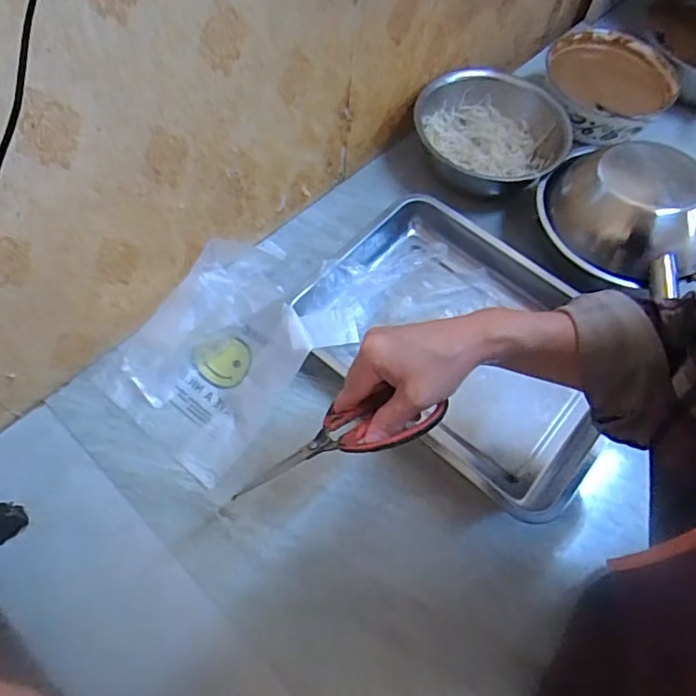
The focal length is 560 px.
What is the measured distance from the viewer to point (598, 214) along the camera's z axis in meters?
0.734

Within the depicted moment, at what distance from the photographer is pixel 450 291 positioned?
0.740 m

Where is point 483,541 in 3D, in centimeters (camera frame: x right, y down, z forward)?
(14.9, 21.2, 61.4)

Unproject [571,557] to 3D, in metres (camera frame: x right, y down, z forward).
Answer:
(0.239, 0.224, 0.599)

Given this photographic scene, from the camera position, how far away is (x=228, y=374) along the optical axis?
2.253 ft

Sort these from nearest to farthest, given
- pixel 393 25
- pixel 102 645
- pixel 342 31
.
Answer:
1. pixel 102 645
2. pixel 342 31
3. pixel 393 25

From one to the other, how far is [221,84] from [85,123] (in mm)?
145

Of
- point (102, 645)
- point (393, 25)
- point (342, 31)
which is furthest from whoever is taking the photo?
point (393, 25)

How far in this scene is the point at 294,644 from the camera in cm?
55.9

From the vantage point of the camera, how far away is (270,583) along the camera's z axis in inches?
22.87

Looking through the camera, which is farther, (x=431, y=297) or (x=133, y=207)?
(x=431, y=297)

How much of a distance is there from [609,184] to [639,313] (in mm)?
347

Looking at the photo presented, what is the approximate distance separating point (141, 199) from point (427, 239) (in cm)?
38.6

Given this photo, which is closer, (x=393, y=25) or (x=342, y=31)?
(x=342, y=31)

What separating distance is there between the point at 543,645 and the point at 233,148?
61.8 centimetres

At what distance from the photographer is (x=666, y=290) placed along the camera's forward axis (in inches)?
27.26

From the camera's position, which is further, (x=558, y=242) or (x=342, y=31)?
(x=558, y=242)

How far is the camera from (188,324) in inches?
26.94

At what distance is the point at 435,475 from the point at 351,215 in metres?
0.406

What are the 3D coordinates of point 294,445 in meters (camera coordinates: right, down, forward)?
(-0.063, 0.115, 0.658)

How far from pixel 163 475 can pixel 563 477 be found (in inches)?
17.72

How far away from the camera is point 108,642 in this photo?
1.777 feet

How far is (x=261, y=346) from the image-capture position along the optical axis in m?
0.679
